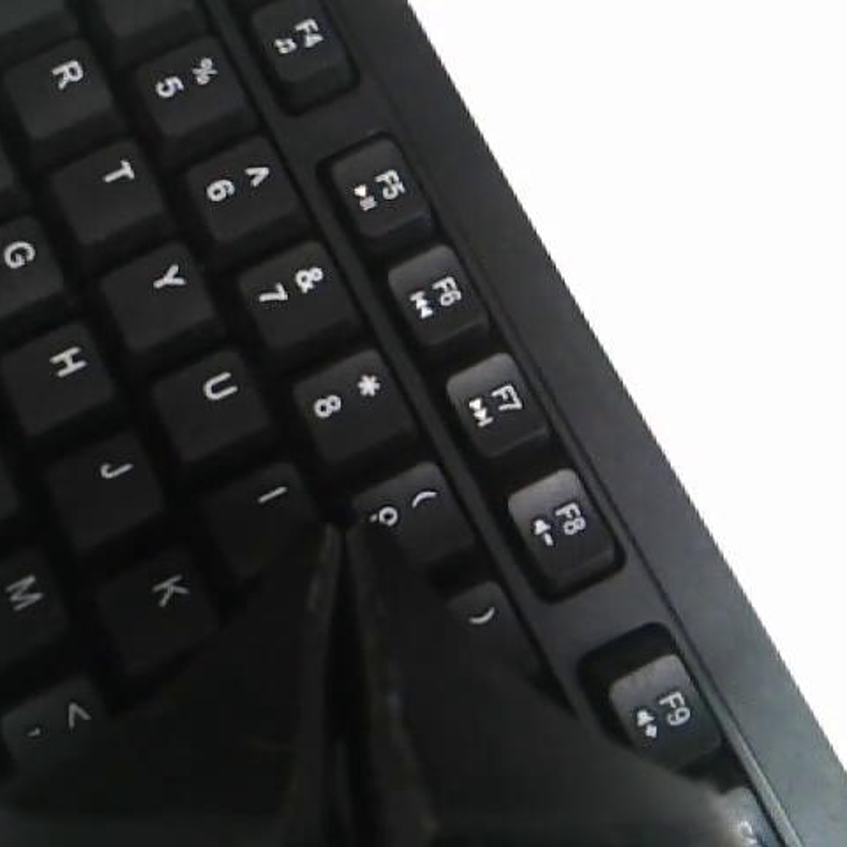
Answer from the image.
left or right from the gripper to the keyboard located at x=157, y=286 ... left
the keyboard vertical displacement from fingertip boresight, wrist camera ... up 4.1 centimetres
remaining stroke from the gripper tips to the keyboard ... 3.1 centimetres
